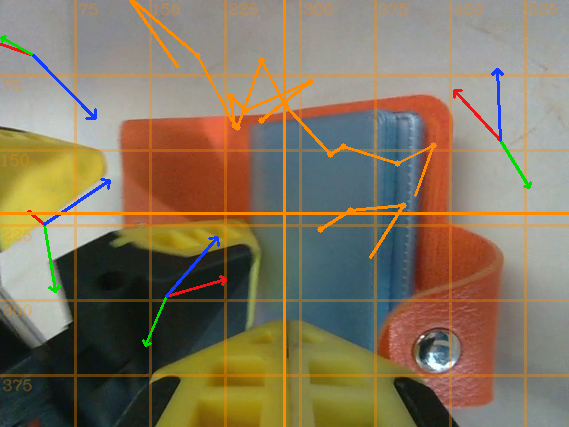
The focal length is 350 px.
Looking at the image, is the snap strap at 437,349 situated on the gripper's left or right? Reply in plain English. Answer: With respect to the fingers, the snap strap at 437,349 is located on the right.
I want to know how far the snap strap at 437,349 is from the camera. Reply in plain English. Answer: In this image, the depth of the snap strap at 437,349 is roughly 3.2in.
